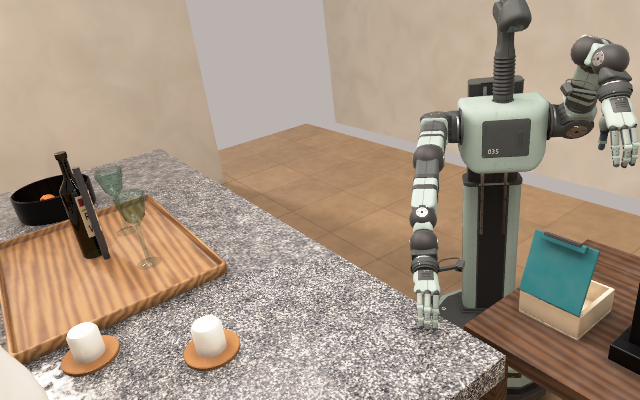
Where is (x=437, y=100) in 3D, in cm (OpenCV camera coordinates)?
(109.0, -92.3, 445.3)

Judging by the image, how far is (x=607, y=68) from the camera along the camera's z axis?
39.62 inches

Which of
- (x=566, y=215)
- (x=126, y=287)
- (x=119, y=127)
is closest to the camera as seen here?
(x=126, y=287)

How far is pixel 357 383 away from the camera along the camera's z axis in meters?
0.927

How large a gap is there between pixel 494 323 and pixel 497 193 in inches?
32.15

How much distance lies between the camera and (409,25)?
4.426m

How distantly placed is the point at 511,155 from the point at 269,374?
1050mm

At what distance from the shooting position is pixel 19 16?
10.621 ft

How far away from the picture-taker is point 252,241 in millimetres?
1497

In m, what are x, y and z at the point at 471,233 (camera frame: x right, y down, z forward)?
(0.601, 0.133, 1.904)

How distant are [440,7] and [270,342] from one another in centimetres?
376.9

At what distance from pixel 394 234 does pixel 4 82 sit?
9.389ft

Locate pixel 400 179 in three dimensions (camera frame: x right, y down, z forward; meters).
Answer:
(0.683, -0.174, 4.075)

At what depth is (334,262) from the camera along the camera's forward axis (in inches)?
52.39

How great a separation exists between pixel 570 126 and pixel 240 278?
1102mm

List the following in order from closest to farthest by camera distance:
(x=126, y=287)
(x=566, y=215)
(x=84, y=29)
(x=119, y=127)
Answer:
(x=126, y=287), (x=566, y=215), (x=84, y=29), (x=119, y=127)

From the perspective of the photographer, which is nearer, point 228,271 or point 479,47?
point 228,271

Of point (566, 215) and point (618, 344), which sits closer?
point (618, 344)

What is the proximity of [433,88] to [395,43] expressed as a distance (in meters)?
0.613

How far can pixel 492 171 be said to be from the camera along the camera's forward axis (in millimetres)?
1590

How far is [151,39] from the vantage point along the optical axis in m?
3.764

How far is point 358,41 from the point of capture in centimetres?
507.0

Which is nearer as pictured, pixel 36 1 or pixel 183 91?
pixel 36 1
